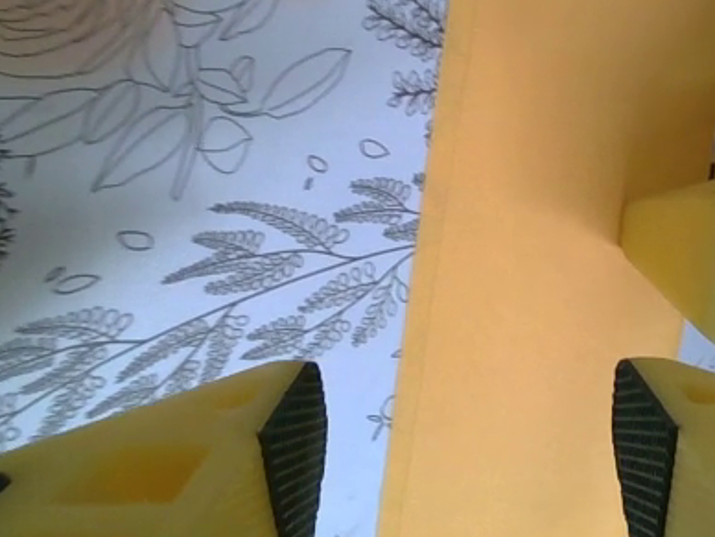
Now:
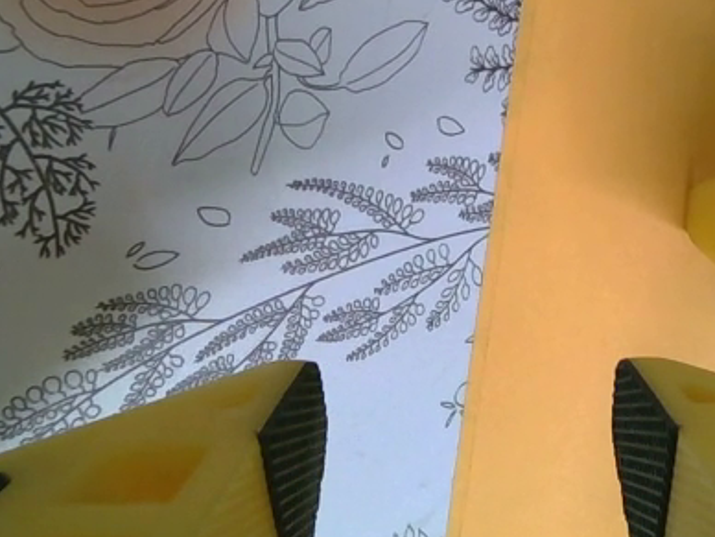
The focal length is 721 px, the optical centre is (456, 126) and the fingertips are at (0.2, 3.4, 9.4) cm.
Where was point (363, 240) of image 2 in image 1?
[287, 260]
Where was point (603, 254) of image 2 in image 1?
[531, 269]
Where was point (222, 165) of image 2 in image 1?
[142, 190]
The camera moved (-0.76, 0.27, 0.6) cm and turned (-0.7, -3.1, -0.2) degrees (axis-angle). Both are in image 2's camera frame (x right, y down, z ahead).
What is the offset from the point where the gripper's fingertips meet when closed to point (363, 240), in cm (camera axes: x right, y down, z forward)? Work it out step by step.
Same point in image 1: (287, 260)
Lens distortion: small
With the camera's turn undone = (287, 260) rotated by (0.7, 3.1, 0.2) degrees = (328, 249)
Shift in x = 328 − 363 = -35 px
Pixels from centre = 328 − 456 = -128 px
Depth = (focal length × move right − pixels from centre × move ahead) ÷ shift = (721 × (-0.76) − (-128) × 0.6) ÷ (-35) = (-547.96 − (-76.8)) ÷ (-35) = -471.16 ÷ (-35) = 13.5 cm
Right of the camera = (x − centre x) × depth ÷ focal length = (363 − 456) × 13.5 ÷ 721 = -1.7 cm
Down from the camera = (y − centre y) × depth ÷ focal length = (240 − 126) × 13.5 ÷ 721 = 2.1 cm
From the fingertips = (right, down, depth) − fingertips = (-1.7, 2.1, 13.5) − (0.2, 3.4, 9.4) = (-1.9, -1.3, 4.1) cm
Would closing now pinch that exact spot? no
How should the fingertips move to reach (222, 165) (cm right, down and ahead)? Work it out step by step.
Same point in image 1: (142, 190)
Lens distortion: small
With the camera's turn undone = (142, 190) rotated by (0.7, 3.1, 0.2) degrees = (187, 179)
Shift in x = 187 − 222 = -35 px
Pixels from centre = 187 − 456 = -269 px
Depth = (focal length × move right − pixels from centre × move ahead) ÷ shift = (721 × (-0.76) − (-269) × 0.6) ÷ (-35) = (-547.96 − (-161.4)) ÷ (-35) = -386.56 ÷ (-35) = 11.0 cm
Right of the camera = (x − centre x) × depth ÷ focal length = (222 − 456) × 11.0 ÷ 721 = -3.6 cm
Down from the camera = (y − centre y) × depth ÷ focal length = (165 − 126) × 11.0 ÷ 721 = 0.6 cm
From the fingertips = (right, down, depth) − fingertips = (-3.6, 0.6, 11.0) − (0.2, 3.4, 9.4) = (-3.8, -2.8, 1.6) cm
Would closing now pinch that exact spot? no
